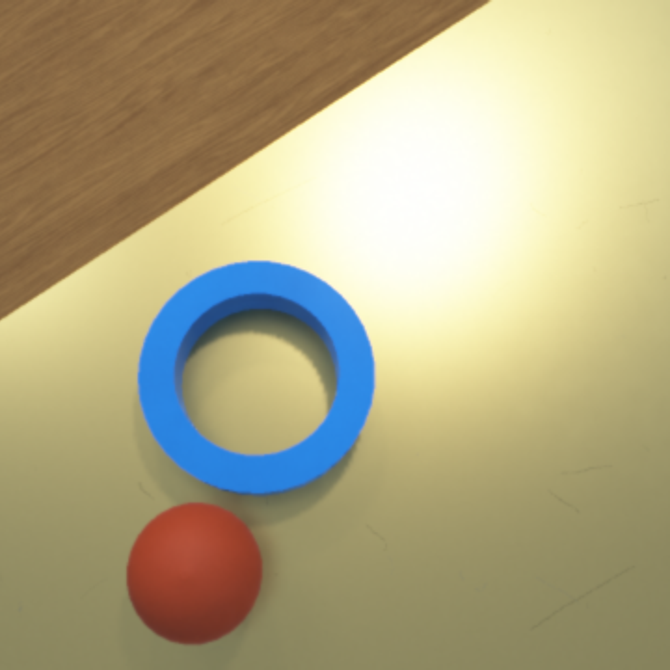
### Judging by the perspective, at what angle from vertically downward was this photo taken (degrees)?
16

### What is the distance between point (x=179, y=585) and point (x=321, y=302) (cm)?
14

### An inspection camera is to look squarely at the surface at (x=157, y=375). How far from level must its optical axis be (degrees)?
90

